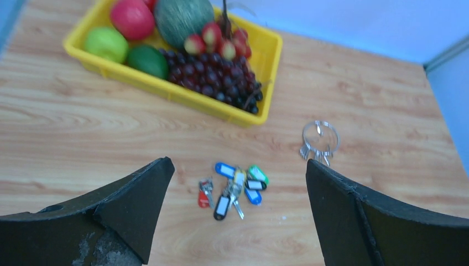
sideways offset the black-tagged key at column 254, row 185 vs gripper right 31 mm
